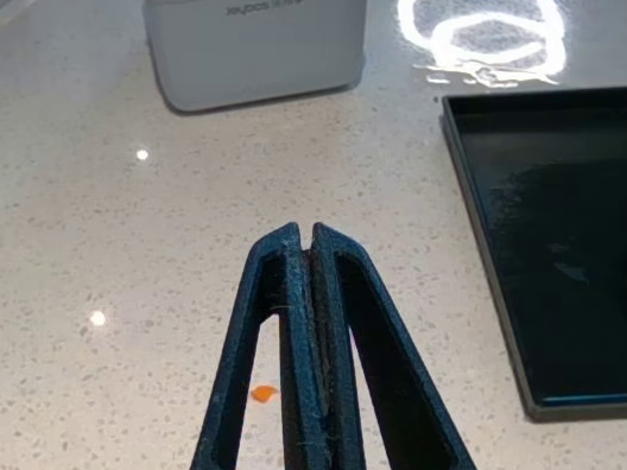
the spot at [78, 171] depth ... 19.5 inches
the spot at [87, 129] depth ... 20.7 inches
the spot at [6, 14] depth ... 24.8 inches
the spot at [467, 387] depth ... 15.3 inches
the spot at [35, 90] depth ... 21.9 inches
the spot at [134, 325] depth ... 16.1 inches
